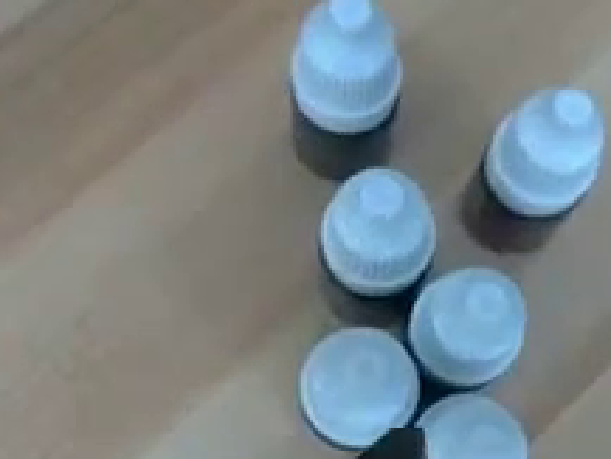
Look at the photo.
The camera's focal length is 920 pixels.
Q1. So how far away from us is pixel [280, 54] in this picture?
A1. It's roughly 7.4 inches from the lens.

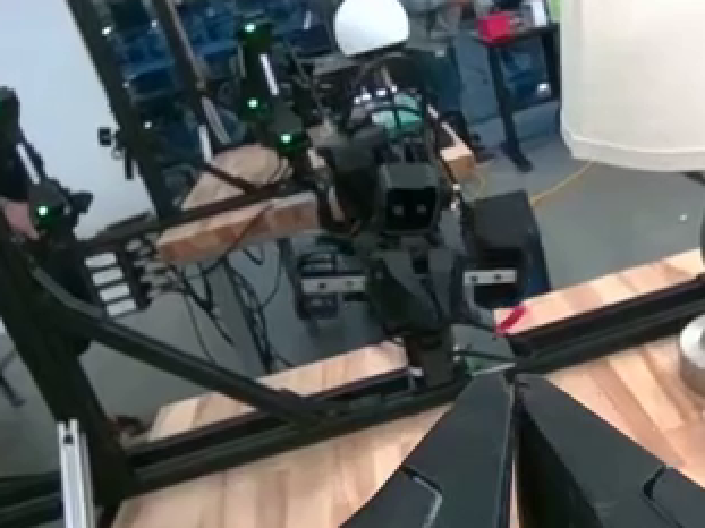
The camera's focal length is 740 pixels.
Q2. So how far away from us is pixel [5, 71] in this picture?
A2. It's roughly 135.7 inches from the lens.

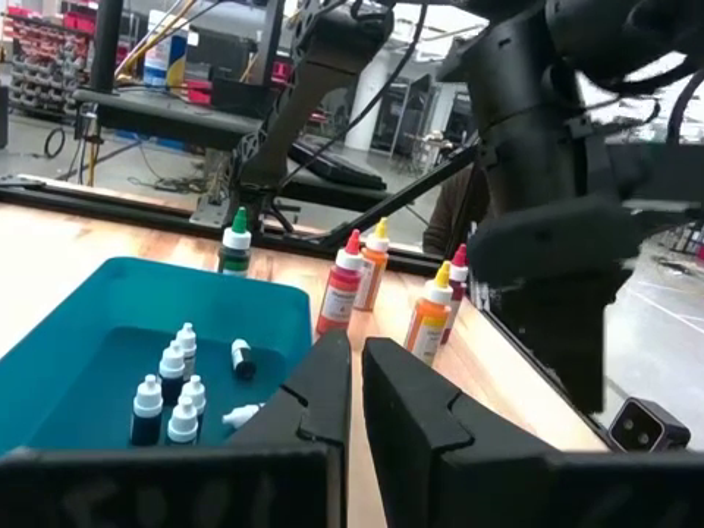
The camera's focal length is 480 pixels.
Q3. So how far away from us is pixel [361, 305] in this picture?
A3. It's roughly 29.4 inches from the lens.

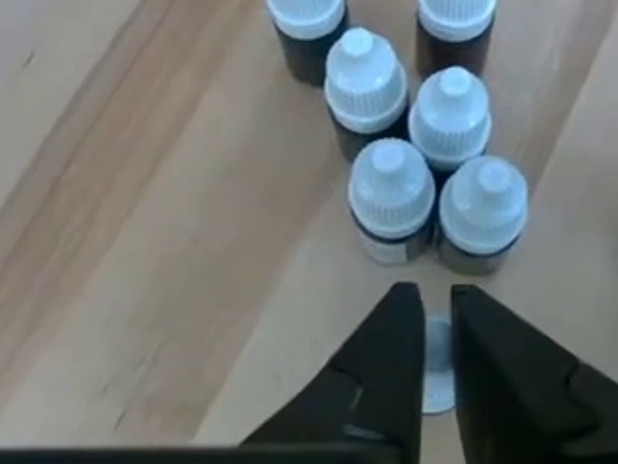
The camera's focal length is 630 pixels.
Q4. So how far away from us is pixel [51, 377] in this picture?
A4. It's roughly 6.4 inches from the lens.

